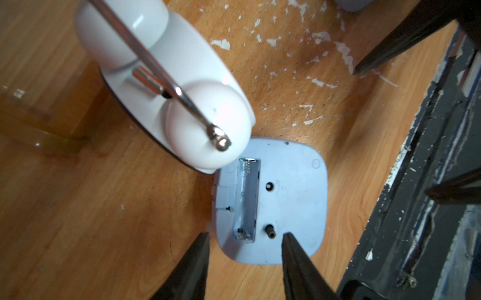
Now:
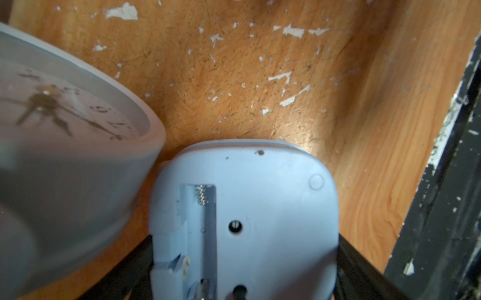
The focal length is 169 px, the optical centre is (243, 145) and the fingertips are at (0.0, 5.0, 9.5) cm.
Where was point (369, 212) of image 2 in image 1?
[348, 207]
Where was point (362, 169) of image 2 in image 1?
[347, 177]
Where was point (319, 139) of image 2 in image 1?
[323, 151]
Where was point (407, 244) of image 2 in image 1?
[369, 237]
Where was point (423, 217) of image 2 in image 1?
[381, 220]
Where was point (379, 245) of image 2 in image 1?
[352, 232]
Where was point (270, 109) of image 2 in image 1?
[297, 124]
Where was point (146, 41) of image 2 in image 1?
[231, 64]
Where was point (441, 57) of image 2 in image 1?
[397, 119]
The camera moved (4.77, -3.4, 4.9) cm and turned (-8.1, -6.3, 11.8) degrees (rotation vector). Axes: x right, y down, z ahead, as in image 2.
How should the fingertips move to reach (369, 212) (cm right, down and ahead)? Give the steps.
Match in image 1: (348, 207)
Lens distortion: small
With the camera's turn undone = (348, 207) rotated by (8.1, 6.3, -11.8) degrees = (380, 160)
Disparity in y = 160 - 212 = -52 px
Pixels from centre = 160 - 145 = 15 px
Depth = (focal length * move down - pixels from centre * move ahead) / disparity = (169 * (-3.4) - 15 * 4.9) / (-52) = (-574.6 - 73.5) / (-52) = -648.1 / (-52) = 12.5 cm
Right of the camera: about 9.3 cm
Down from the camera: about 4.7 cm
Offset = (right, down, depth) - fingertips = (9.3, 4.7, 12.5) - (0.0, 5.0, 9.5) = (9.3, -0.3, 3.0) cm
Between the fingers? no
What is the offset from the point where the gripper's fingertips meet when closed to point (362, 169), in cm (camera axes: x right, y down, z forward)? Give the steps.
Match in image 1: (347, 177)
Lens distortion: small
With the camera's turn undone = (347, 177) rotated by (8.1, 6.3, -11.8) degrees = (376, 129)
Disparity in y = 129 - 169 = -40 px
Pixels from centre = 129 - 145 = -16 px
Depth = (focal length * move down - pixels from centre * move ahead) / disparity = (169 * (-3.4) - (-16) * 4.9) / (-40) = (-574.6 - (-78.4)) / (-40) = -496.2 / (-40) = 12.4 cm
Right of the camera = (x - centre x) * depth / focal length = (362 - 243) * 12.4 / 169 = 8.7 cm
Down from the camera = (y - centre y) * depth / focal length = (169 - 145) * 12.4 / 169 = 1.8 cm
Offset = (right, down, depth) - fingertips = (8.7, 1.8, 12.4) - (0.0, 5.0, 9.5) = (8.7, -3.2, 2.9) cm
Between the fingers? no
